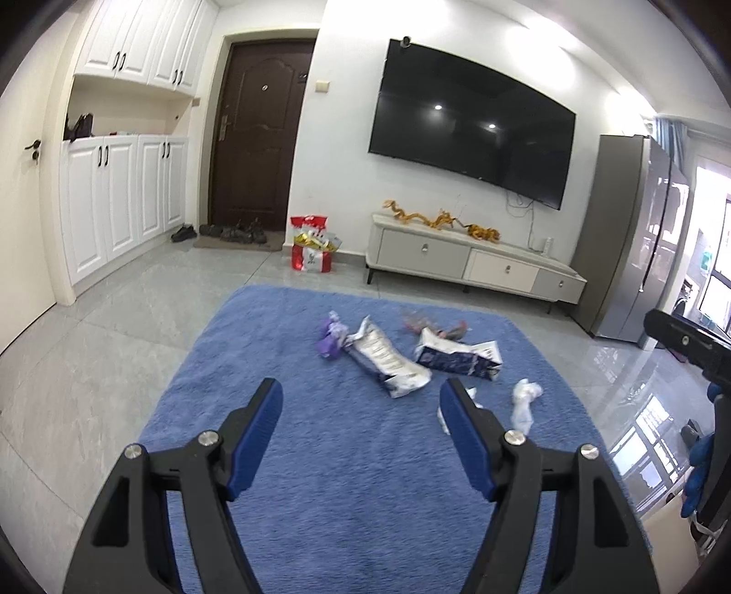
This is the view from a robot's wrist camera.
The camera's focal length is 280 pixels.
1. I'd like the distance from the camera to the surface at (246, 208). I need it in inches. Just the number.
93.7
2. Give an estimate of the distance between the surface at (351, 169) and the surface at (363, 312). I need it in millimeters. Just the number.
1521
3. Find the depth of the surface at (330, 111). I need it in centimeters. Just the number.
150.6
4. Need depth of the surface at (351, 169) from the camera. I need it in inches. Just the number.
66.7
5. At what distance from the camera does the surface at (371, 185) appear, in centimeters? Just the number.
174.4
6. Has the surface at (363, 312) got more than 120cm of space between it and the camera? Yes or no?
no
